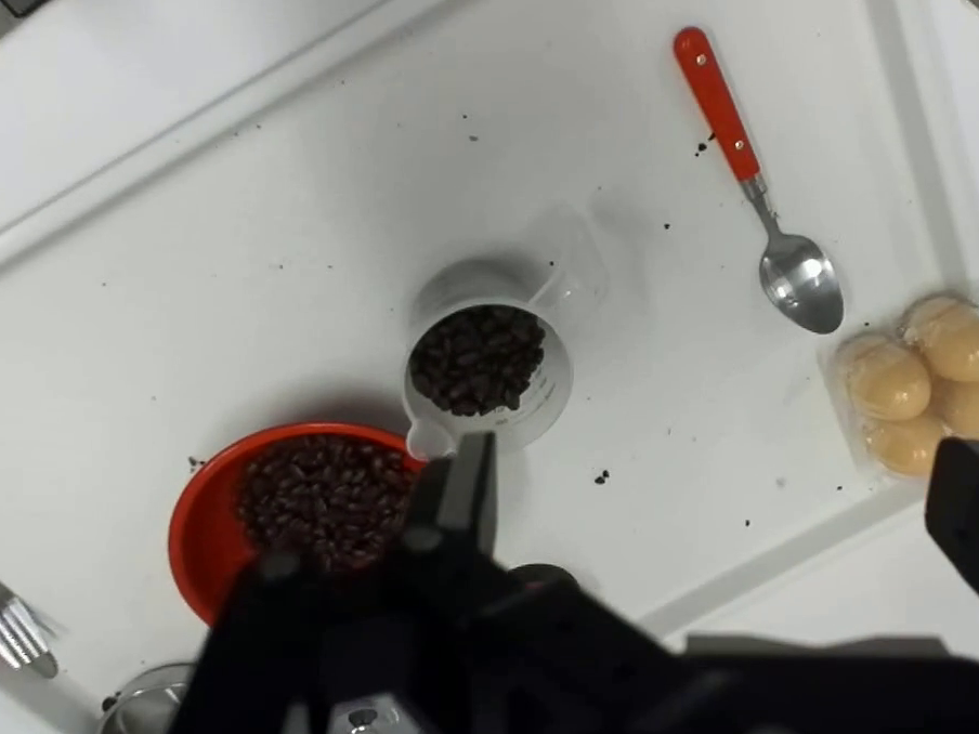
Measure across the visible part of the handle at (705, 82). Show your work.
Physical size: about 8.8 cm
Edge pixels: (684, 29), (746, 179)
Size in the image = sqrt((746 - 684)^2 + (179 - 29)^2) = 162 px
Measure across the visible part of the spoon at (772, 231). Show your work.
Physical size: about 18.7 cm
Edge pixels: (674, 53), (828, 332)
Size in the image = sqrt((828 - 674)^2 + (332 - 53)^2) = 319 px
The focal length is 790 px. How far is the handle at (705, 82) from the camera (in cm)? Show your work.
Depth = focal length * physical size / size in the image = 790 * 8.8 / 162 = 42.9 cm
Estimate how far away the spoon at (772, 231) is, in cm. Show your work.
Depth = focal length * physical size / size in the image = 790 * 18.7 / 319 = 46.3 cm
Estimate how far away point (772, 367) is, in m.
0.510
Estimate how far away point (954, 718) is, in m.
0.087
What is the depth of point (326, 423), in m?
0.418
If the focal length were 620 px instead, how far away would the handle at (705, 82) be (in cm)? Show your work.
Depth = focal length * physical size / size in the image = 620 * 8.8 / 162 = 33.7 cm
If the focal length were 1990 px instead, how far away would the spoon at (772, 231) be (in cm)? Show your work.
Depth = focal length * physical size / size in the image = 1990 * 18.7 / 319 = 116.7 cm
